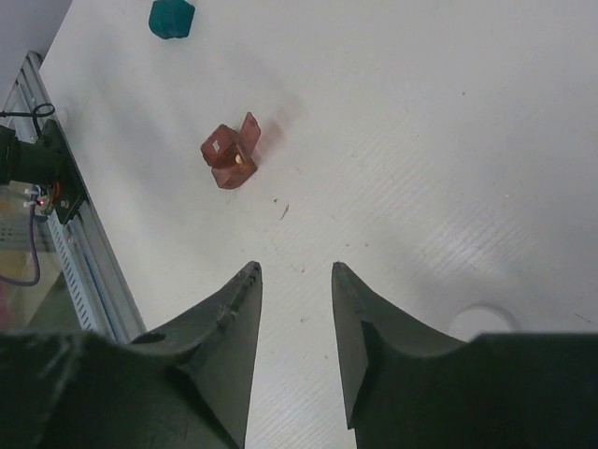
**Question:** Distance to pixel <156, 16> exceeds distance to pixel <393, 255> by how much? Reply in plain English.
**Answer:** With pixel <393, 255> set to zero depth, pixel <156, 16> sits at 16.8 centimeters.

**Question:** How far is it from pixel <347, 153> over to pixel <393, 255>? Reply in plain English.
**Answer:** The distance of pixel <347, 153> from pixel <393, 255> is about 9.5 centimeters.

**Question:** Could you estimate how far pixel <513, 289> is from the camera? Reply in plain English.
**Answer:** The z-distance from the camera to pixel <513, 289> is 23.3 centimeters.

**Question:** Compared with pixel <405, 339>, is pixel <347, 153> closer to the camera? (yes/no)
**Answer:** no

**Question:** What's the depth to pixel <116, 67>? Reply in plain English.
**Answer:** Pixel <116, 67> is at a depth of 53.0 centimeters.

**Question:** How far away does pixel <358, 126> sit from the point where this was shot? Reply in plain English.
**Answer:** Pixel <358, 126> sits 30.6 centimeters from the camera.

